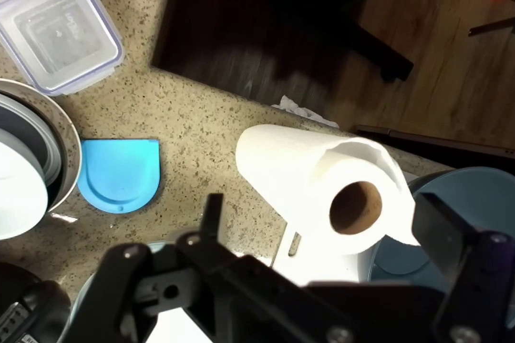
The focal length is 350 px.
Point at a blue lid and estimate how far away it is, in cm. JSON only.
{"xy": [120, 173], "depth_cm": 48.3}
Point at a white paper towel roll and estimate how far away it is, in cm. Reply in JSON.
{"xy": [277, 162], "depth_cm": 31.8}
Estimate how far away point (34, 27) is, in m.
0.382
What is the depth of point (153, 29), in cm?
46.3
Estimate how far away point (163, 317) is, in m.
0.405
